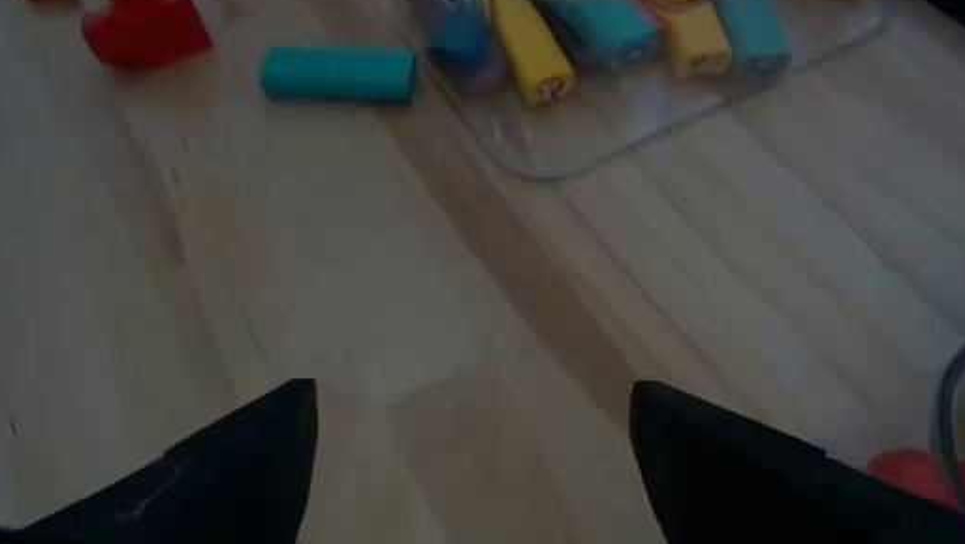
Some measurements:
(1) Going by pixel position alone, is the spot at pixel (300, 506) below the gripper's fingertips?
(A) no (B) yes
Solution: B
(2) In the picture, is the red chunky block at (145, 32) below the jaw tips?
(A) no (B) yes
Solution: A
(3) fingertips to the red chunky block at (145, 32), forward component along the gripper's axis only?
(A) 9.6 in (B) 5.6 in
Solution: A
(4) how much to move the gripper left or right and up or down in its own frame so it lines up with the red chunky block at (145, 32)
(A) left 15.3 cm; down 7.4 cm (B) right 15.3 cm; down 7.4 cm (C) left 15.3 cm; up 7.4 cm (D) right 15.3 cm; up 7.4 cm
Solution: C
